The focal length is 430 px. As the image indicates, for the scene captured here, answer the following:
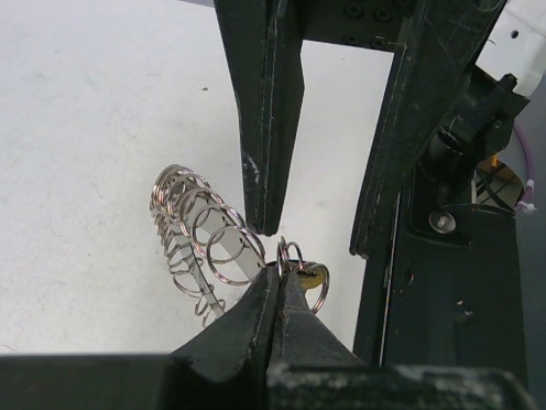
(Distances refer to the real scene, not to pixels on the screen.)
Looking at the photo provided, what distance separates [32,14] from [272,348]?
0.738m

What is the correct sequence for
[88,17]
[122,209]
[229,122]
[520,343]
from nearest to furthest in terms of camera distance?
1. [520,343]
2. [122,209]
3. [229,122]
4. [88,17]

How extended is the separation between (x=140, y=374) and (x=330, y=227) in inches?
17.22

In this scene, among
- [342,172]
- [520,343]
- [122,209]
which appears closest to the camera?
[520,343]

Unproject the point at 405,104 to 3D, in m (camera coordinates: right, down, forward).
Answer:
(0.037, -0.028, 0.121)

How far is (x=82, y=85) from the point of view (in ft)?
1.880

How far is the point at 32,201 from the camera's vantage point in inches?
18.17

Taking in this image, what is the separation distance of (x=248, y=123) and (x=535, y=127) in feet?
1.942

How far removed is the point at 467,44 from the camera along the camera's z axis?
0.111 metres

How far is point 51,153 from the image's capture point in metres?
0.501

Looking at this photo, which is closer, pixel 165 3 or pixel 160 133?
pixel 160 133

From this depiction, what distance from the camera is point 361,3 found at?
139mm

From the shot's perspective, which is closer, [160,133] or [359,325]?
[359,325]

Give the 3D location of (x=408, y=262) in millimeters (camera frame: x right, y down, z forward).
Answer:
(143, 61, 446)

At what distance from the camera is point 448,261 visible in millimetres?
445

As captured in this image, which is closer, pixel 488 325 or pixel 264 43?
pixel 264 43

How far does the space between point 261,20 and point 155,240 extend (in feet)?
1.155

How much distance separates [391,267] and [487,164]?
0.193 m

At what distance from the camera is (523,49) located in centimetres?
36.2

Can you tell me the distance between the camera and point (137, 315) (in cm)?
39.3

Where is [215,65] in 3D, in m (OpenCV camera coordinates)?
(-0.079, -0.192, 0.614)

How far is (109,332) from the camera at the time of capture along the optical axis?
0.383 m

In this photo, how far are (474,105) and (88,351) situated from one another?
0.413m
